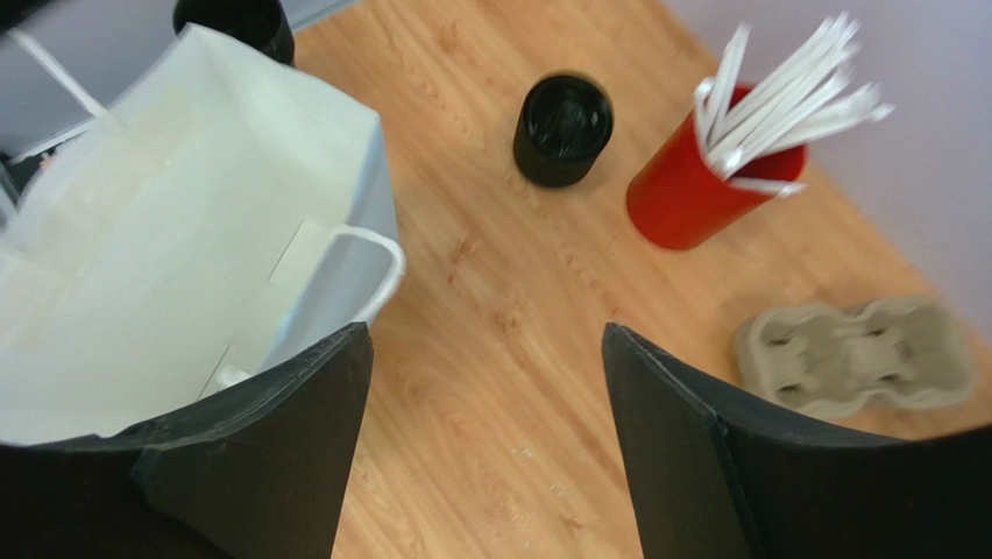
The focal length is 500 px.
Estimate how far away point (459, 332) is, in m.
0.50
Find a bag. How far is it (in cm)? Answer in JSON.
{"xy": [184, 270], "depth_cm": 34.2}
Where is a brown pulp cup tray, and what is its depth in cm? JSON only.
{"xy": [828, 358], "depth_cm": 48.2}
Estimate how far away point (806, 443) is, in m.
0.06
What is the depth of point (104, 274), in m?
0.28
